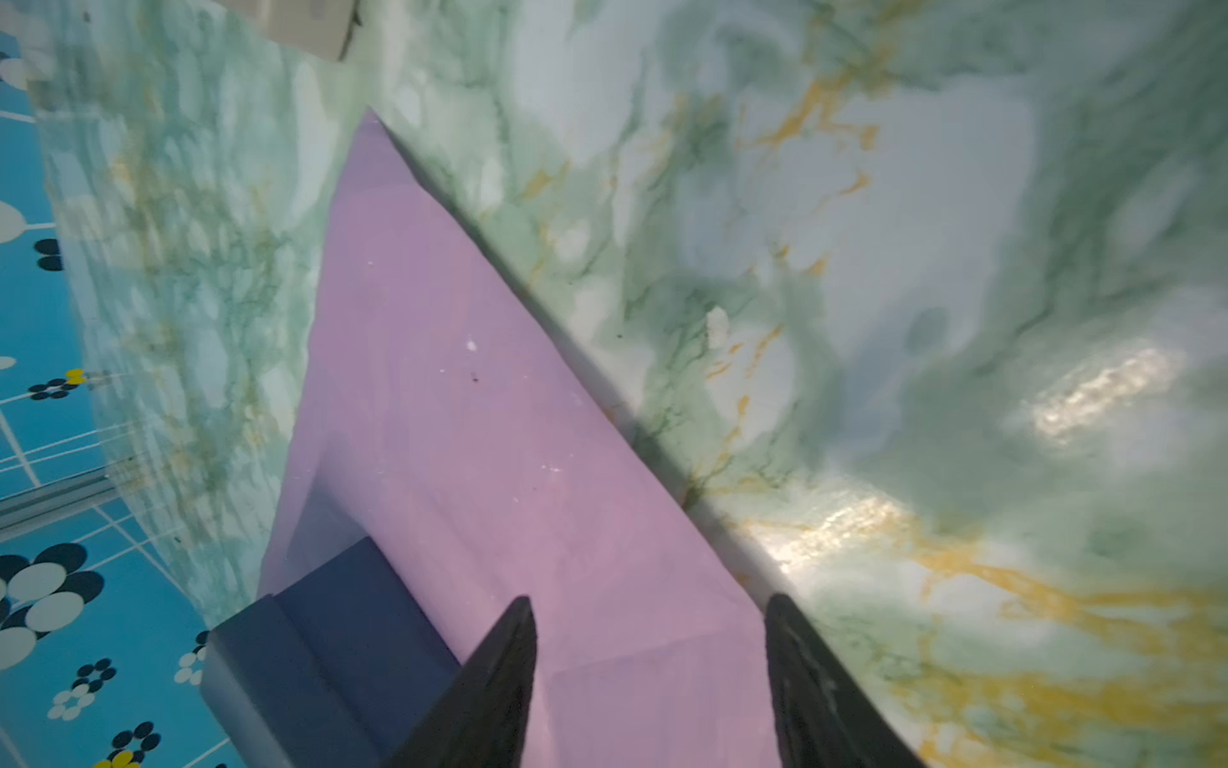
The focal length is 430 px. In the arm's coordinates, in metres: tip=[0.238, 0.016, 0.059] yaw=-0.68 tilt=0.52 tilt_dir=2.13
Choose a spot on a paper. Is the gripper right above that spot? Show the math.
Paper: pixel (464, 397)
Going straight down, the gripper lands at: (718, 502)
Gap right in the image ≈ -0.112 m
Gap up in the image ≈ 0.014 m
Image right, in the arm's axes = (cos(yaw), sin(yaw)) = (cos(-0.68), sin(-0.68)) = (0.778, -0.629)
Image up, in the arm's axes = (-sin(yaw), cos(yaw)) = (0.629, 0.778)
Move = gap right * image right + gap up * image up = -0.112 * (0.778, -0.629) + 0.014 * (0.629, 0.778) = (-0.078, 0.081) m
New position = tip + move = (0.238, 0.016) + (-0.078, 0.081) = (0.160, 0.097) m
Distance to move = sqrt((-0.078)^2 + 0.081^2) = 0.112 m
Lined up (within 0.02 m)? 0.112 >= 0.02, so no
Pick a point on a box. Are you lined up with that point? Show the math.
Box: pixel (333, 632)
Going straight down, the gripper lands at: (718, 502)
Gap right in the image ≈ -0.195 m
Gap up in the image ≈ -0.112 m
Image right, in the arm's axes = (cos(yaw), sin(yaw)) = (cos(-0.68), sin(-0.68)) = (0.778, -0.629)
Image up, in the arm's axes = (-sin(yaw), cos(yaw)) = (0.629, 0.778)
Move = gap right * image right + gap up * image up = -0.195 * (0.778, -0.629) + (-0.112) * (0.629, 0.778) = (-0.222, 0.036) m
New position = tip + move = (0.238, 0.016) + (-0.222, 0.036) = (0.016, 0.052) m
Distance to move = sqrt((-0.222)^2 + 0.036^2) = 0.225 m
Lined up (within 0.02 m)? 0.225 >= 0.02, so no
